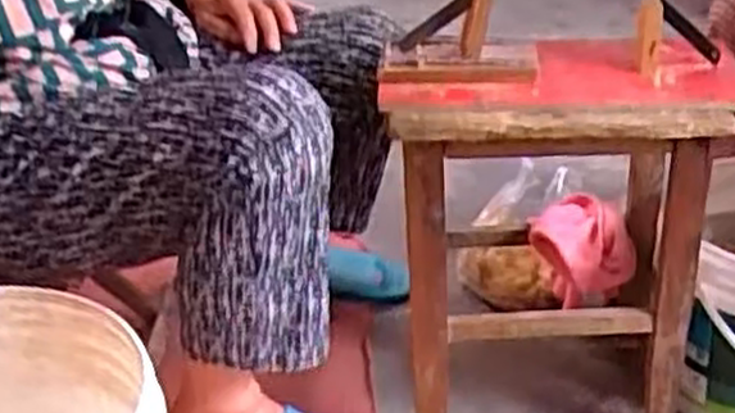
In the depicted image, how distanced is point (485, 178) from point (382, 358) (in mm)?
438

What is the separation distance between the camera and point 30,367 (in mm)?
861

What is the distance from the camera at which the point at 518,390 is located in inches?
48.83

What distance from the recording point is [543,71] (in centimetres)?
101.2

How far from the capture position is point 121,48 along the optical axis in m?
1.033

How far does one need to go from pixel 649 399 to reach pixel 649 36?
418 millimetres

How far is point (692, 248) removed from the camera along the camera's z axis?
3.290ft

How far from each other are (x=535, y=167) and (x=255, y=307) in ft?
1.869

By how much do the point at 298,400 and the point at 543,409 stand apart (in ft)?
0.974

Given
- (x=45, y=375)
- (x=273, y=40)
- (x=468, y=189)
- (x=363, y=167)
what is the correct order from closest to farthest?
1. (x=45, y=375)
2. (x=273, y=40)
3. (x=363, y=167)
4. (x=468, y=189)

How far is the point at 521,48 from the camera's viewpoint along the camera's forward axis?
3.228 feet

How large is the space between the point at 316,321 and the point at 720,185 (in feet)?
1.858

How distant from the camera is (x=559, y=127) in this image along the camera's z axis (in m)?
0.923

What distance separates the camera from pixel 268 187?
2.966 feet

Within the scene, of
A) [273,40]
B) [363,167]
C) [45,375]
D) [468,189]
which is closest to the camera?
[45,375]

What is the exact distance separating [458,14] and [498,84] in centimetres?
8.4

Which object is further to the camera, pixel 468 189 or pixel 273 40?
pixel 468 189

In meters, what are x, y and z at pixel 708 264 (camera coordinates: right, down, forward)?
(0.370, 0.064, 1.041)

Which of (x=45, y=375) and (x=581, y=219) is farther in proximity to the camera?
(x=581, y=219)

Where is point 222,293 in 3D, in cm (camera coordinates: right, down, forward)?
(-13.3, 8.1, 96.6)

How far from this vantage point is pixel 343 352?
1248mm

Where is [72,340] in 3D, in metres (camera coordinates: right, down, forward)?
(-0.229, 0.105, 0.830)
